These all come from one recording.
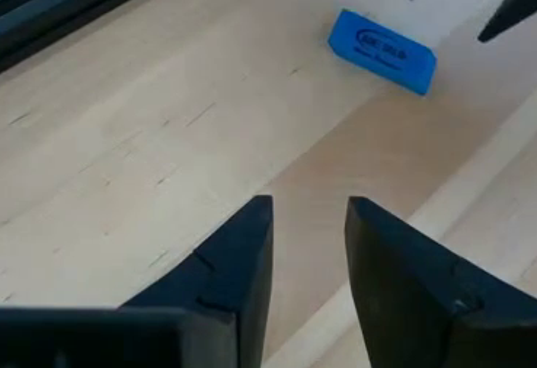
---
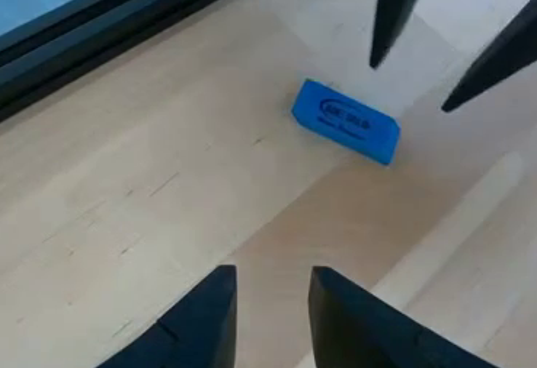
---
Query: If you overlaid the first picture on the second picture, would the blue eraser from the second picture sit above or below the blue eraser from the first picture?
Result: below
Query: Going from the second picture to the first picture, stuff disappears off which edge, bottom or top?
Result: top
